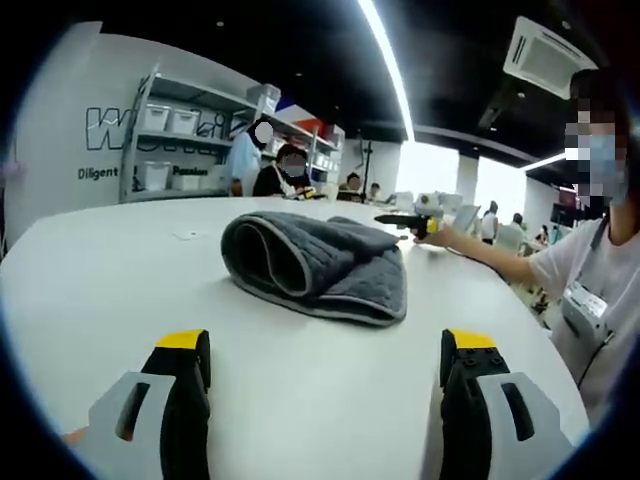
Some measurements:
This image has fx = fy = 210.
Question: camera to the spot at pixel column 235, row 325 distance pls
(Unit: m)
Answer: 0.148 meters

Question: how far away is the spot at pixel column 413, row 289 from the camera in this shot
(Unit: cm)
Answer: 26.4 centimeters

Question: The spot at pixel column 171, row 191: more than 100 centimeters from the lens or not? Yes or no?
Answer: yes

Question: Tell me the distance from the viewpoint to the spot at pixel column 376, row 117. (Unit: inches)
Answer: 179.8 inches

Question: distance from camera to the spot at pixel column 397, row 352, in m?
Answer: 0.142 meters

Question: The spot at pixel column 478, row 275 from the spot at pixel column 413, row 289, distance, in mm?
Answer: 217 millimeters

